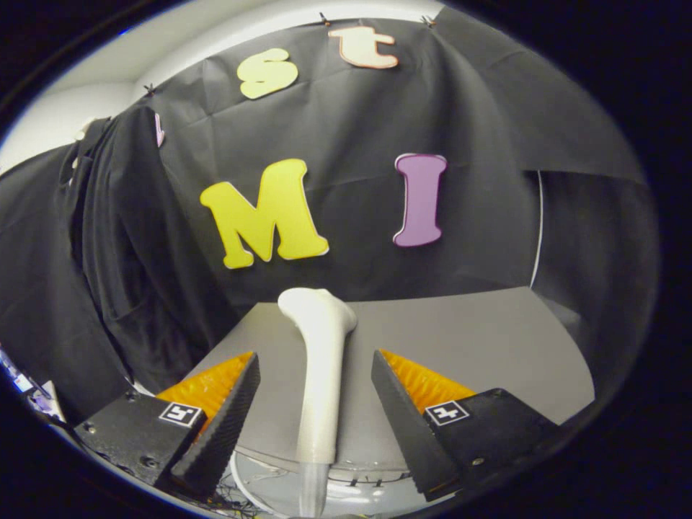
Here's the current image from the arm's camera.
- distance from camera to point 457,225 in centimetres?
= 62.7
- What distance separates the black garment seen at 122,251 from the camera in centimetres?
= 19.2
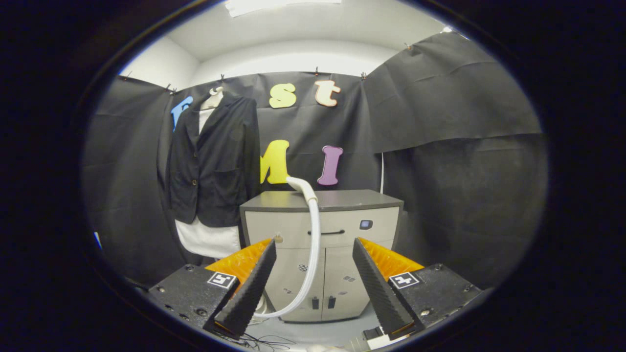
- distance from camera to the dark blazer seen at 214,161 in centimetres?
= 43.7
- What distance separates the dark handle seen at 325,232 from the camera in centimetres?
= 44.5
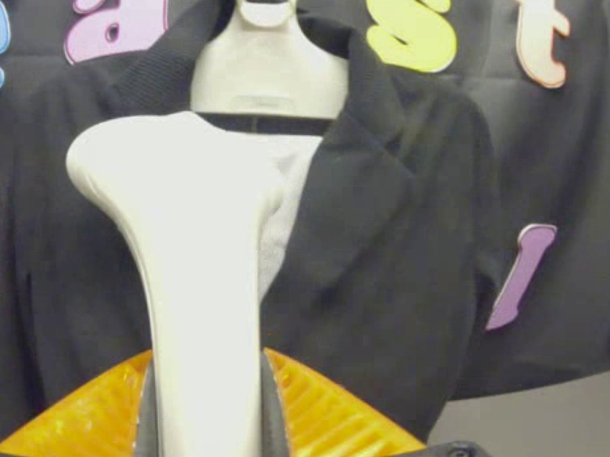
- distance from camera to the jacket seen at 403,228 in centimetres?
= 31.6
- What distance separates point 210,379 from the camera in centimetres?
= 11.4
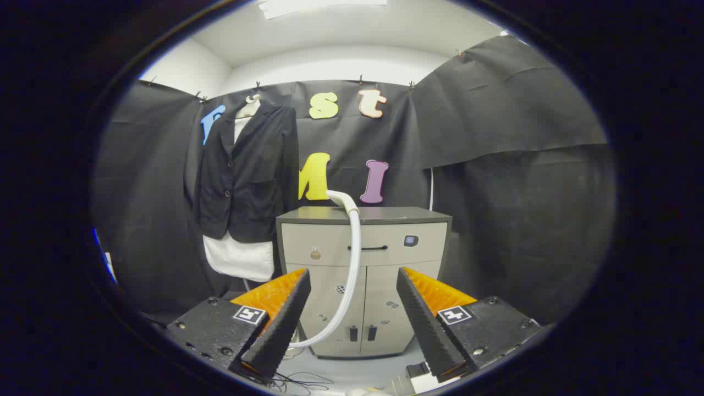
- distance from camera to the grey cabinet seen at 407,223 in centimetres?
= 48.0
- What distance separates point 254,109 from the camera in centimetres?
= 48.1
